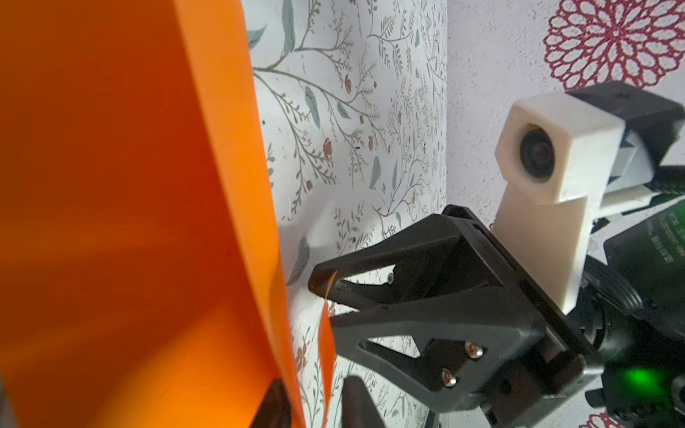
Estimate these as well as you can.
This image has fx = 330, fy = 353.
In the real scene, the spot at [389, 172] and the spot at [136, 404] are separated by 10 inches, point to point.
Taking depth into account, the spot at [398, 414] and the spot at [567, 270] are 12 inches apart.
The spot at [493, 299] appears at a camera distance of 6 inches.
